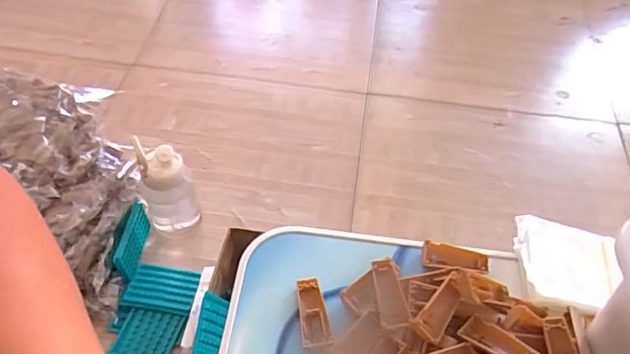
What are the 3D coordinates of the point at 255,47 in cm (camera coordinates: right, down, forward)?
(-15.6, -34.1, 133.3)

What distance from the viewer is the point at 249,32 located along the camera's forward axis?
1.384 m

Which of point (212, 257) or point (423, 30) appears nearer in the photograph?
point (212, 257)

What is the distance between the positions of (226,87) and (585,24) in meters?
1.060

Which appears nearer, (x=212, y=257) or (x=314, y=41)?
(x=212, y=257)

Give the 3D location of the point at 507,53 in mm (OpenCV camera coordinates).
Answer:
(487, -314, 1283)

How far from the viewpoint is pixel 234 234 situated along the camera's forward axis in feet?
2.792

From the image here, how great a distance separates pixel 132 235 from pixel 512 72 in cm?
95.7

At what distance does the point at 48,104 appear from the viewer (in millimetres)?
798

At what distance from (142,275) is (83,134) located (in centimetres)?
28.1

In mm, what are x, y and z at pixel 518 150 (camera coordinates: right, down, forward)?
(457, -59, 1138)

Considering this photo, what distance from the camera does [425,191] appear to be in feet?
3.465

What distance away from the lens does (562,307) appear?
0.362m

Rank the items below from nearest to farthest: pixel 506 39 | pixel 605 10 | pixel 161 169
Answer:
pixel 161 169 → pixel 506 39 → pixel 605 10

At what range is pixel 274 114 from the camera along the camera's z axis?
119.1 cm

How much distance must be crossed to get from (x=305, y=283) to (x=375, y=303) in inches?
2.03

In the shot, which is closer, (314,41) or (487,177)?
(487,177)

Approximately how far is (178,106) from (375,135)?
0.476 meters

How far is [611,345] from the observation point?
32.7 cm

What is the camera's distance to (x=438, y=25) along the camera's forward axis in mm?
1388

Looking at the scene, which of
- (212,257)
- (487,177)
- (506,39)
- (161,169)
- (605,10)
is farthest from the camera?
(605,10)

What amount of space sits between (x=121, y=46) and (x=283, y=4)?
47.2cm

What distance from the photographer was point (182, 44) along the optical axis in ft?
4.407
